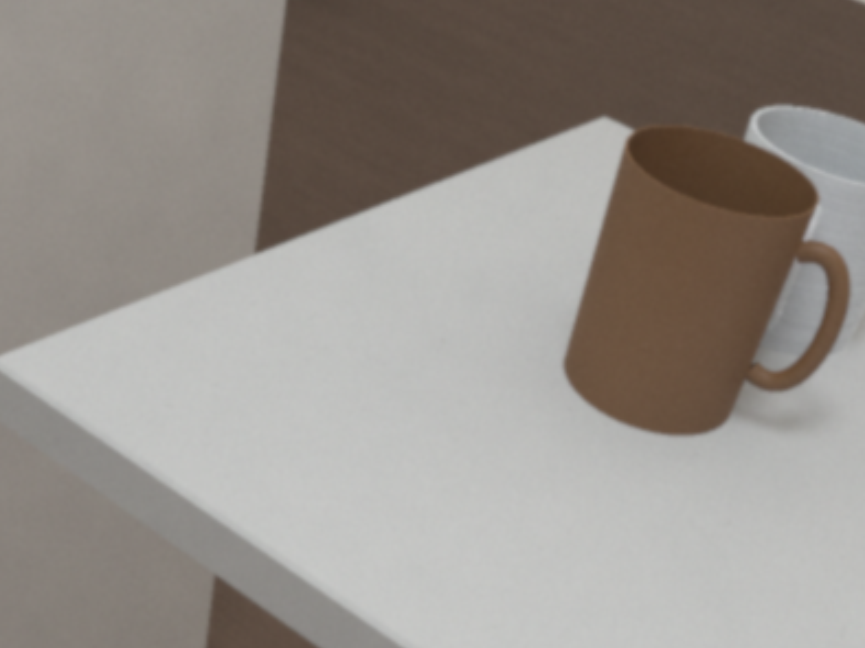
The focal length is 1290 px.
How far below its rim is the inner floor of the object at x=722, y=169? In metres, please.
roughly 0.109 m

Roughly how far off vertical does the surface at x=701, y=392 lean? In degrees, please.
roughly 1 deg

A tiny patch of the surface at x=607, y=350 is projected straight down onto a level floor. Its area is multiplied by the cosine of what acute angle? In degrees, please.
roughly 89 deg

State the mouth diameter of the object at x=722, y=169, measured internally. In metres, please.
roughly 0.086 m

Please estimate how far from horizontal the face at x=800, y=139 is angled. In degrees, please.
roughly 90 deg

